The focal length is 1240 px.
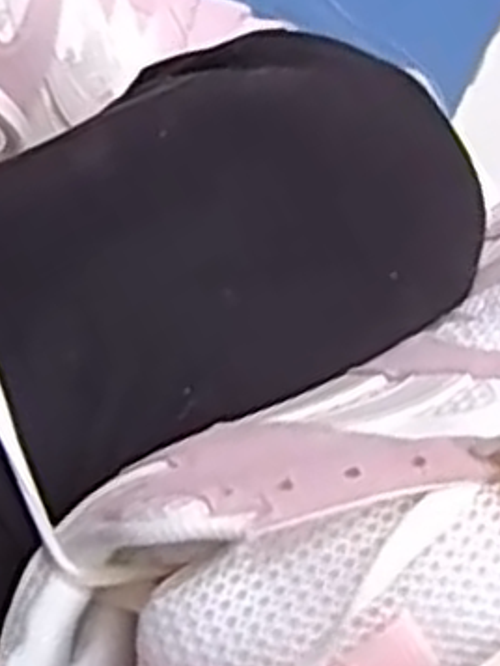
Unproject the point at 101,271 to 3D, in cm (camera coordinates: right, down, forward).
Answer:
(-4.1, -1.7, 34.5)

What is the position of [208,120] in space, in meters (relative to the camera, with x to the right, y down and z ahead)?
(-0.012, -0.061, 0.353)

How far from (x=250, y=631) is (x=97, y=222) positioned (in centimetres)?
11.6

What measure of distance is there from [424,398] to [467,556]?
0.151 ft

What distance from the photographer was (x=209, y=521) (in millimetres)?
307

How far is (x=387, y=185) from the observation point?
345mm

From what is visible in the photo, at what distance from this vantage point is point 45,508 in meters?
0.345

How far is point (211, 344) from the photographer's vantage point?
341 mm

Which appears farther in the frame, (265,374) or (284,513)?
(265,374)

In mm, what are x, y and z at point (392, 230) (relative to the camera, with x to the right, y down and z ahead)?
(40, -29, 348)

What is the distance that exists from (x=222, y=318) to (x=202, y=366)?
0.048 feet

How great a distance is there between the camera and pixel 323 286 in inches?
13.56

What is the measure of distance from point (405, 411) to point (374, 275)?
3.9cm

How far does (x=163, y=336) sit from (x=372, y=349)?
0.066 metres

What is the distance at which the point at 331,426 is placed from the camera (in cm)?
33.7

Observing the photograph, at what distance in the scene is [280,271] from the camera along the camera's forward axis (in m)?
0.338

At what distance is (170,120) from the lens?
357 mm

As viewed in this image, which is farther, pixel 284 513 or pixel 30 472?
pixel 30 472

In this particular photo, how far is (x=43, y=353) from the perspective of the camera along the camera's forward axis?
344 mm

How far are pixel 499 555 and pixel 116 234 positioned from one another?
0.433 ft
